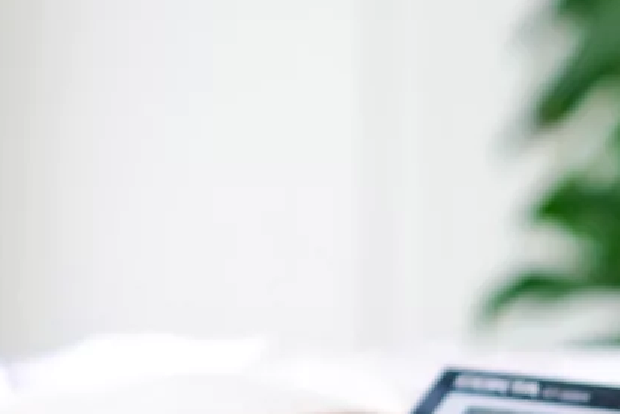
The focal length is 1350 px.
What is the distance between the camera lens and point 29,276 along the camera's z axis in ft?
7.79

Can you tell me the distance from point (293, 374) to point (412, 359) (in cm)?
11

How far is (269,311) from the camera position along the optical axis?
236 cm

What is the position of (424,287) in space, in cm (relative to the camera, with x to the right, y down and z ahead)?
(20, 14, 235)

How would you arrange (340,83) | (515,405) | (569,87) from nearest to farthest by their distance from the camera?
1. (515,405)
2. (569,87)
3. (340,83)

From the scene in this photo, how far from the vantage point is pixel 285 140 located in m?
2.33

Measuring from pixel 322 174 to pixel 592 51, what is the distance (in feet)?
1.85

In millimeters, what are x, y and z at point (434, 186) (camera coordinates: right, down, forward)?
(213, -35, 2325)

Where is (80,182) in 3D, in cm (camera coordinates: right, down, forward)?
(-40, -4, 237)

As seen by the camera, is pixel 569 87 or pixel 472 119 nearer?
pixel 569 87

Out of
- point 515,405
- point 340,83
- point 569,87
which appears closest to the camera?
point 515,405

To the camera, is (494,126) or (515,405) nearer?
(515,405)

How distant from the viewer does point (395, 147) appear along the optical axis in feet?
7.63

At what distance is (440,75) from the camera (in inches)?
90.8

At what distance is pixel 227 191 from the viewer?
2352 mm

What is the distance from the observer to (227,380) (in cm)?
81

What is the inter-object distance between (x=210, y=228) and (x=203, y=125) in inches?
7.1

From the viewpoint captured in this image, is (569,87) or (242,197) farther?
(242,197)

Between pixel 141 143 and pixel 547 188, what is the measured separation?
700mm

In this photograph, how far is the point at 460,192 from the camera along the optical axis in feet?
7.63

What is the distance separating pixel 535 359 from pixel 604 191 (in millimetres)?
910

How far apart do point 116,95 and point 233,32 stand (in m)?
0.23

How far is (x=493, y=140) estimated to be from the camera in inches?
90.6
